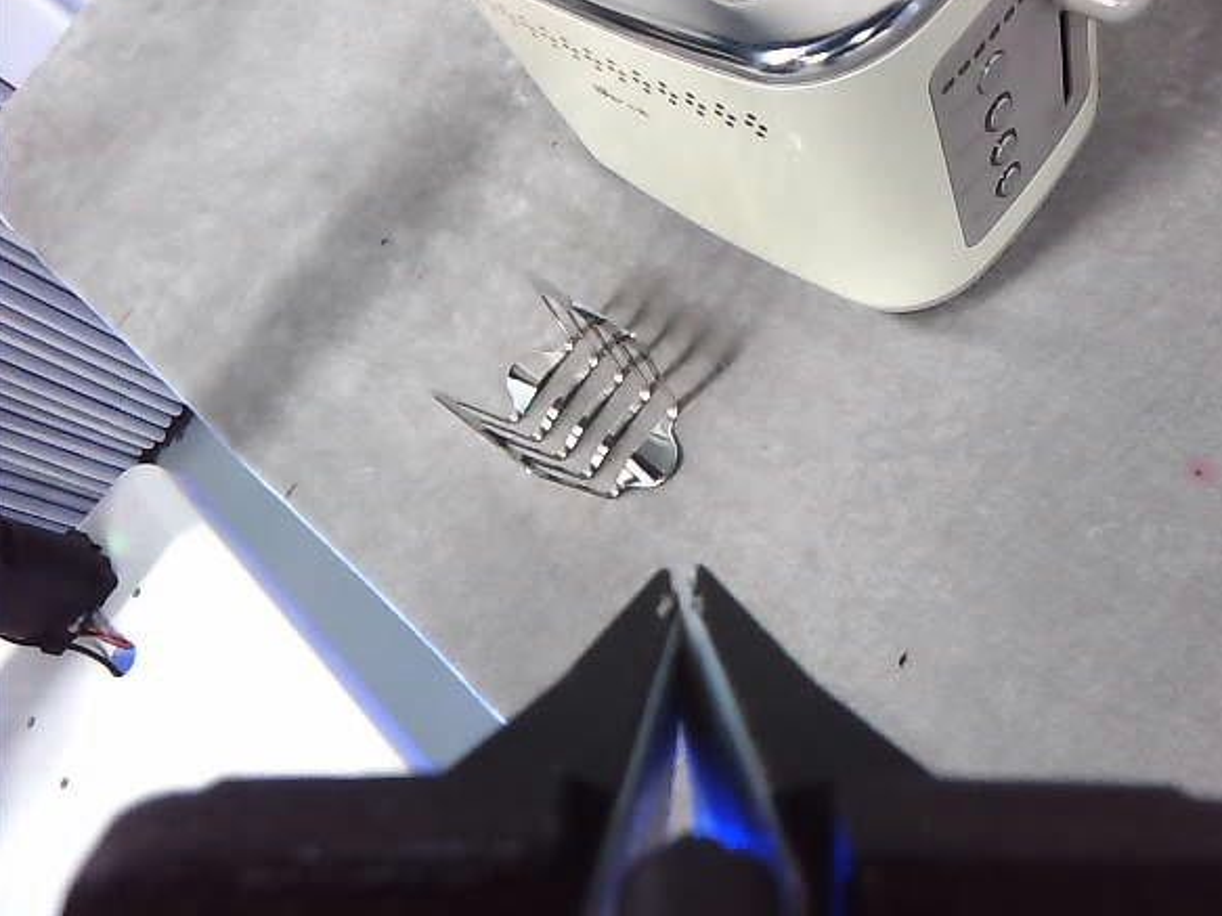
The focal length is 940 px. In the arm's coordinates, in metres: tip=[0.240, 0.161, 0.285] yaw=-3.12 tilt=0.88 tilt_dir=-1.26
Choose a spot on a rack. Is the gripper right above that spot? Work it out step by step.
Rack: pixel (583, 409)
Going straight down, the gripper lands at: (919, 798)
Offset right in the picture ≈ -0.145 m
Offset up in the picture ≈ 0.182 m
Picture right, in the arm's axes = (cos(yaw), sin(yaw)) = (cos(-3.12), sin(-3.12)) = (-1.000, -0.022)
Picture up, in the arm's axes = (-sin(yaw), cos(yaw)) = (0.022, -1.000)
Move = offset right * picture right + offset up * picture up = -0.145 * (-1.000, -0.022) + 0.182 * (0.022, -1.000) = (0.149, -0.179) m
Target = tip + move = (0.240, 0.161) + (0.149, -0.179) = (0.389, -0.018) m
Length of the move = sqrt(0.149^2 + (-0.179)^2) = 0.233 m
Lined up (within 0.02 m)? 0.233 >= 0.02, so no
